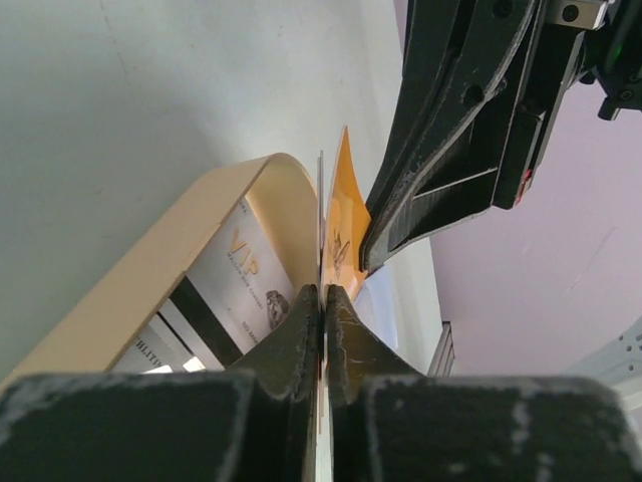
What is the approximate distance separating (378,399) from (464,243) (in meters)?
0.845

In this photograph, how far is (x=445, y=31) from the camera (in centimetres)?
17.4

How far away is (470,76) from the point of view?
0.170 m

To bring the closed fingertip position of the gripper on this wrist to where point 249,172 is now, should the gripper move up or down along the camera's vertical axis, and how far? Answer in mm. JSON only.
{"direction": "up", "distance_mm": 47}

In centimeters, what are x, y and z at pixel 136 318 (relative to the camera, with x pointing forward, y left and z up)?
(12.0, 5.1, -2.2)

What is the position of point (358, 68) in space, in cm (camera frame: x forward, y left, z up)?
(49.1, -4.3, 19.6)

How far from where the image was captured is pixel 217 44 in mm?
240

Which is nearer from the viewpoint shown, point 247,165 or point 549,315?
point 247,165

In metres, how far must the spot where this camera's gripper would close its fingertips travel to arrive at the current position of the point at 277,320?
0.092

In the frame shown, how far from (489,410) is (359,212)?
14.2cm

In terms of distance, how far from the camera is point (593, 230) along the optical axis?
74.5cm

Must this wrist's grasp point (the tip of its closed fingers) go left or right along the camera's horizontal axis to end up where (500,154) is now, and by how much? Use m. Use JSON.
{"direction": "right", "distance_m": 0.082}

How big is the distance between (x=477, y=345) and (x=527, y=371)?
0.101 meters

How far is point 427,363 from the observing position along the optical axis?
64.4 centimetres

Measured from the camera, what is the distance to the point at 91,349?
0.378ft

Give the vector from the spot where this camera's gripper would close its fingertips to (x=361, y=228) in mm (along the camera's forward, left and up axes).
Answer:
(27, -16, 23)

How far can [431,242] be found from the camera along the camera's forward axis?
2.807ft

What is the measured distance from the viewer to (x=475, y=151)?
0.203m

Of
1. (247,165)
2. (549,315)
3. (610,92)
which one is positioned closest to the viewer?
(247,165)

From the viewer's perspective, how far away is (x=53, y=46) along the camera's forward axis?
0.488 feet

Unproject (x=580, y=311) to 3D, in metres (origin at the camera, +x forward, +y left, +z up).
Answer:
(0.777, -0.476, -0.130)

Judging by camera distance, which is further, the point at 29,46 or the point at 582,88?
the point at 582,88

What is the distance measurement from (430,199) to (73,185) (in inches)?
5.71

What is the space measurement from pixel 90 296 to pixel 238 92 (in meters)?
0.156

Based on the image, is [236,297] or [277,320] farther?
[277,320]

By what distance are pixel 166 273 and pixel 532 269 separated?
796mm

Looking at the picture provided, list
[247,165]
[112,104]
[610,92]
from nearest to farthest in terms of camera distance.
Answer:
[112,104], [247,165], [610,92]
